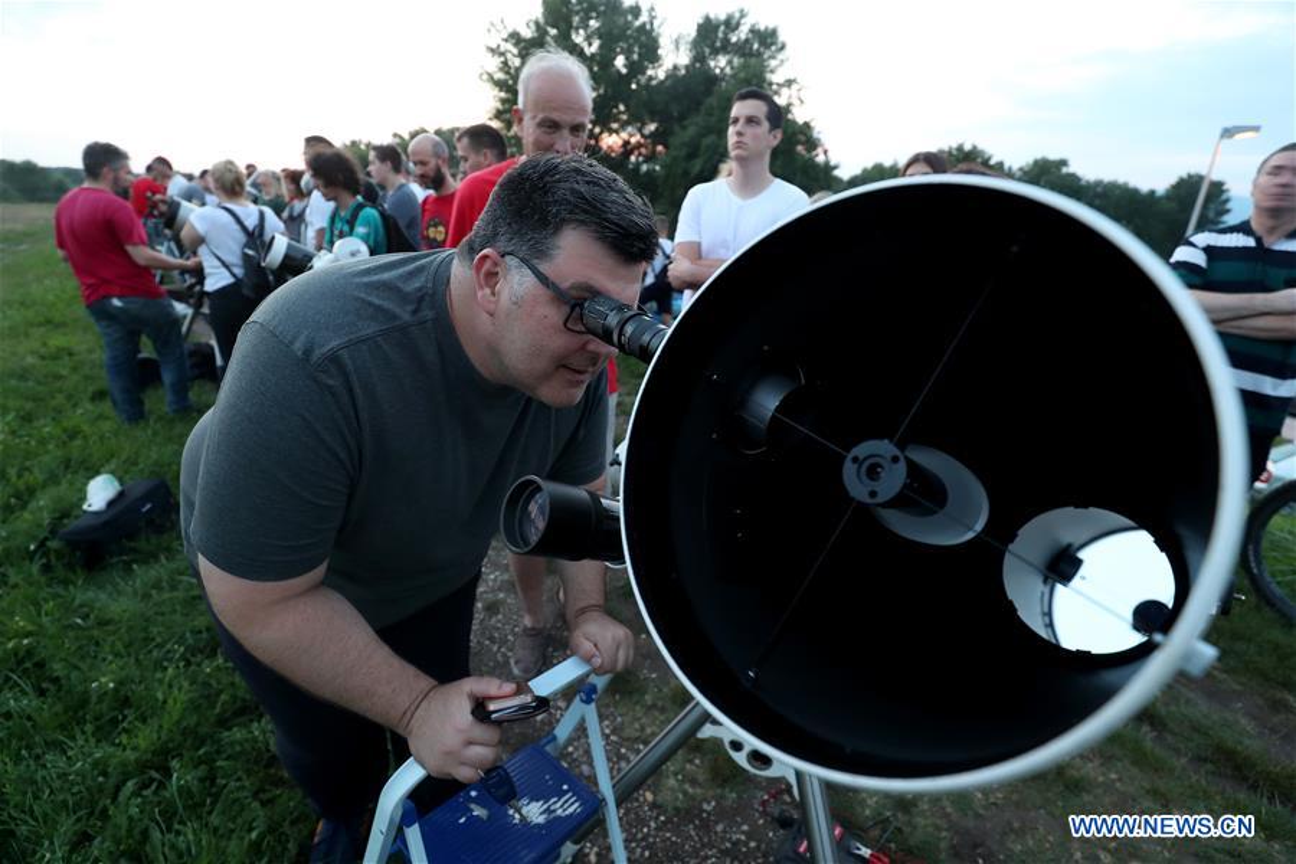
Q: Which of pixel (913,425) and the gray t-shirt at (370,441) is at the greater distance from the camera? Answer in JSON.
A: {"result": "gray t-shirt at (370,441)"}
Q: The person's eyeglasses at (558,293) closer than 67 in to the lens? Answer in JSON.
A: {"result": true}
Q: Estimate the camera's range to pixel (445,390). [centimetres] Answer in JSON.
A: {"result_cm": 98.9}
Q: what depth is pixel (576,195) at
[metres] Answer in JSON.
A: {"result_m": 0.899}
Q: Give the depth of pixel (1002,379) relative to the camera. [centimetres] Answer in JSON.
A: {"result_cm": 61.9}
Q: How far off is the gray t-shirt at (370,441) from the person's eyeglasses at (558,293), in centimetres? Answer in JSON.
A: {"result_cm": 29.6}
